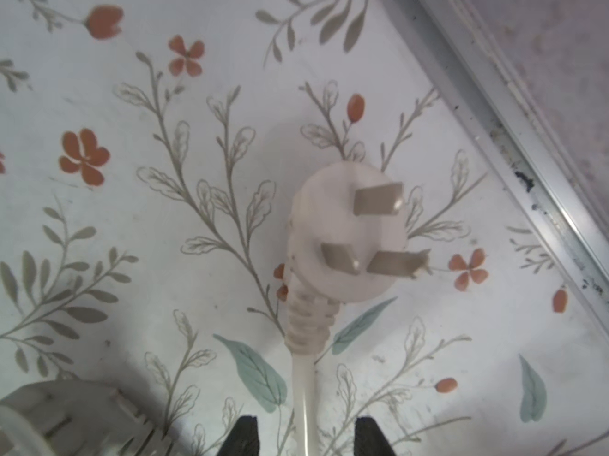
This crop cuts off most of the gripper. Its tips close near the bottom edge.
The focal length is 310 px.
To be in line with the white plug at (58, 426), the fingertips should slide 2.9 inches left.
